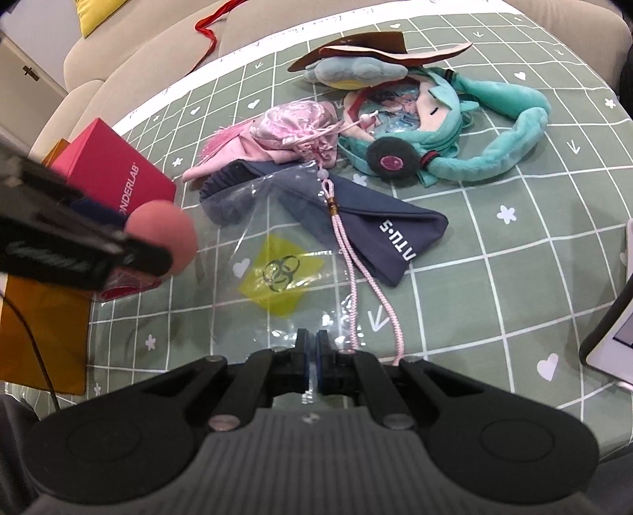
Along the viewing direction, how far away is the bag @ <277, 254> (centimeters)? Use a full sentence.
The estimated depth of the bag @ <277, 254> from the camera is 20.3 centimeters.
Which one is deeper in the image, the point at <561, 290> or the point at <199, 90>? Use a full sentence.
Looking at the point at <199, 90> and the point at <561, 290>, the one further back is the point at <199, 90>.
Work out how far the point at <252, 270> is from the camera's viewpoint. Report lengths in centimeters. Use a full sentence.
From where the picture was taken, the point at <252, 270> is about 20.7 centimeters away.
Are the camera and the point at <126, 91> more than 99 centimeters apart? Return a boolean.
false
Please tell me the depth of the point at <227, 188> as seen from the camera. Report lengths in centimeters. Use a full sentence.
From the viewpoint of this photo, the point at <227, 188> is 23.0 centimeters away.
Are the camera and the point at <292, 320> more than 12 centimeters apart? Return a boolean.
true
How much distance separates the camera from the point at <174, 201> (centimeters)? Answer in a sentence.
The distance from the camera to the point at <174, 201> comes out to 27.4 centimeters.
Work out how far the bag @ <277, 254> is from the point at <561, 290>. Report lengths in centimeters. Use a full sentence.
The 3D distance between the bag @ <277, 254> and the point at <561, 290> comes to 18.9 centimeters.
